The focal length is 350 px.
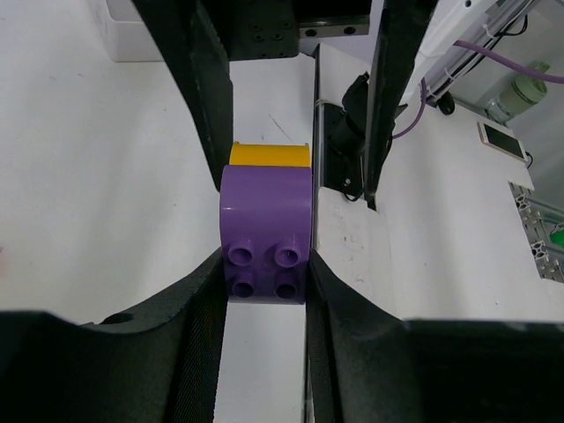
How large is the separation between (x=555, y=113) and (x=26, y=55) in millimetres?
1186

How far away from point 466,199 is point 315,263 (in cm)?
70.3

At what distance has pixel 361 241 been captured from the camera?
0.546 m

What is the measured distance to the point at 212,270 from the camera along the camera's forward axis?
11.4cm

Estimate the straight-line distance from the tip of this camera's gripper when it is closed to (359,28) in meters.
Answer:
0.118

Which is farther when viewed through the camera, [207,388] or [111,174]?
[111,174]

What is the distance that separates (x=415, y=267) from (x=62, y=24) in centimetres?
67.9

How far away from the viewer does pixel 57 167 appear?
0.417 meters

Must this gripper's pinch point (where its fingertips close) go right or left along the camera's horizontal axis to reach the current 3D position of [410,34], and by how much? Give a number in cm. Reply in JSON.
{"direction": "right", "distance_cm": 5.4}

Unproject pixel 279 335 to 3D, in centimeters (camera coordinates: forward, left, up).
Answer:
(42.7, 0.1, -15.1)

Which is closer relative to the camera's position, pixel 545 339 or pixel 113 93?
pixel 545 339

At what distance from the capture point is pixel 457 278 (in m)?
0.597

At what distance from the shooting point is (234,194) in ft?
0.395

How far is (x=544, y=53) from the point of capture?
0.791 m

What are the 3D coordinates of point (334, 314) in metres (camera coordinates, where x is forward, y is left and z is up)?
(0.080, -0.012, -0.023)

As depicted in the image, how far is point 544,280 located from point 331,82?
1.929ft

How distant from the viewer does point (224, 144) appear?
6.61 inches

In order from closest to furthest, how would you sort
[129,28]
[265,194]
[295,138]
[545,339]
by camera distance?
[545,339] < [265,194] < [129,28] < [295,138]

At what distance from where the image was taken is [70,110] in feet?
1.505

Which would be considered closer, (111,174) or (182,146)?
(111,174)

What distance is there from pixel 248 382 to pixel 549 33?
93.6 centimetres

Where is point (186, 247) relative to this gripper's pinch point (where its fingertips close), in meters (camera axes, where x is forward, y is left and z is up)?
(0.284, 0.113, -0.024)

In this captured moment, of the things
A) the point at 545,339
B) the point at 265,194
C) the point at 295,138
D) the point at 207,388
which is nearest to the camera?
the point at 545,339

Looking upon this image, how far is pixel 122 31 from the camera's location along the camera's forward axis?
485 mm

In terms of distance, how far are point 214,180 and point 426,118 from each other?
760mm

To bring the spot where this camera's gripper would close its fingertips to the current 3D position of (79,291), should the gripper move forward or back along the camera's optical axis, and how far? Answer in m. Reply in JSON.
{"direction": "forward", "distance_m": 0.215}

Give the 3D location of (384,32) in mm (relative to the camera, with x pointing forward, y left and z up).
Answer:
(129, -39, 69)
